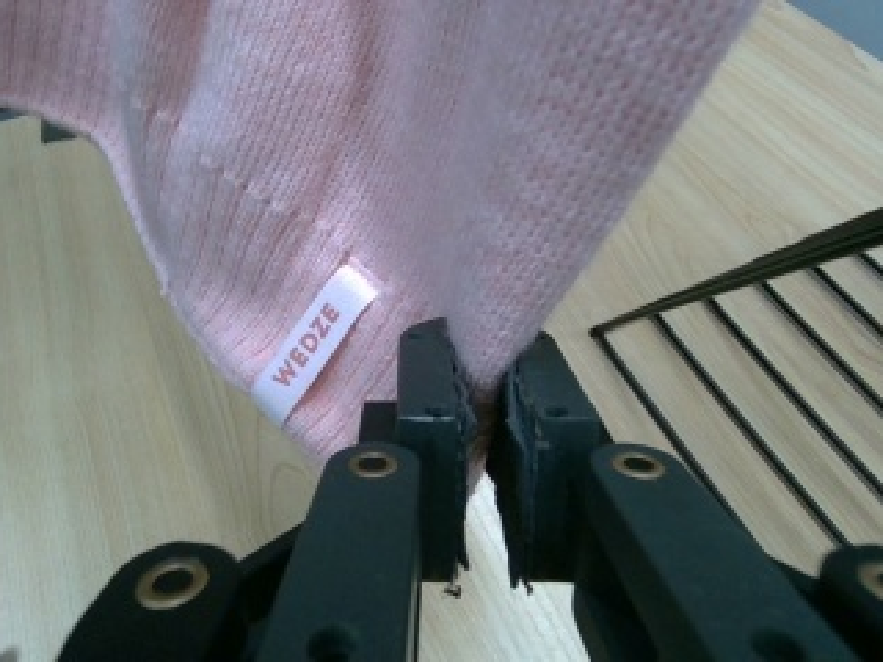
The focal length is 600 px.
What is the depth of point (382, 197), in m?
0.12
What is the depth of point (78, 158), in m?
0.37
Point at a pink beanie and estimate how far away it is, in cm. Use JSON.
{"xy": [412, 142], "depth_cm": 11.0}
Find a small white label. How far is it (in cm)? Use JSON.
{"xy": [346, 296], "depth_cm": 13.9}
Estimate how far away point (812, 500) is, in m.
0.24
